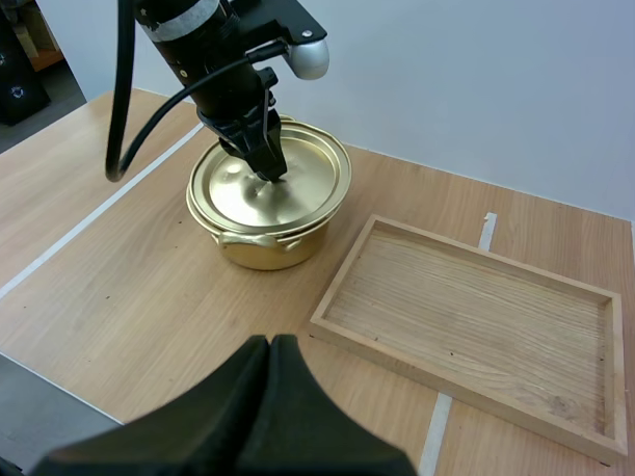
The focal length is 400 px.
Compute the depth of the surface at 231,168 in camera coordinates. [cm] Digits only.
44.1

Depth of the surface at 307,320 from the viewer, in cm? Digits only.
39.5

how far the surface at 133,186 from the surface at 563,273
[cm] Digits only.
53.3

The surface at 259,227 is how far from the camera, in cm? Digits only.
38.1

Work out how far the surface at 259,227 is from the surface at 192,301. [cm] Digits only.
10.8

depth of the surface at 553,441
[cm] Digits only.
31.8

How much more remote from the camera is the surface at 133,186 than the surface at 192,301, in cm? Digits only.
12.3

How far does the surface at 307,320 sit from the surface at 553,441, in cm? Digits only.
23.0

